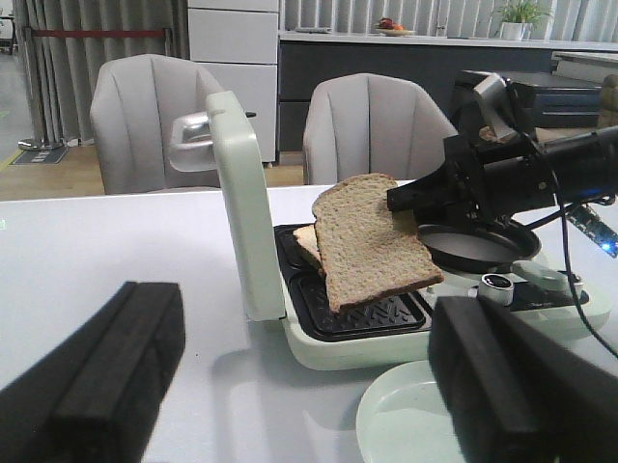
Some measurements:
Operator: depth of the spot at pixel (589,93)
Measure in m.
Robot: 2.051 m
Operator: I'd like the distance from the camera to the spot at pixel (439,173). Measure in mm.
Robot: 428 mm
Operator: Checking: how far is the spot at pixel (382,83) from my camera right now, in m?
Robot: 1.458 m
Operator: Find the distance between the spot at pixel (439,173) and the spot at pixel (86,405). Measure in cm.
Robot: 39.5 cm
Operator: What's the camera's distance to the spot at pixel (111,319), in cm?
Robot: 8.7 cm
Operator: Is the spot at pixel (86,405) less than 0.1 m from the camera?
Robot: yes
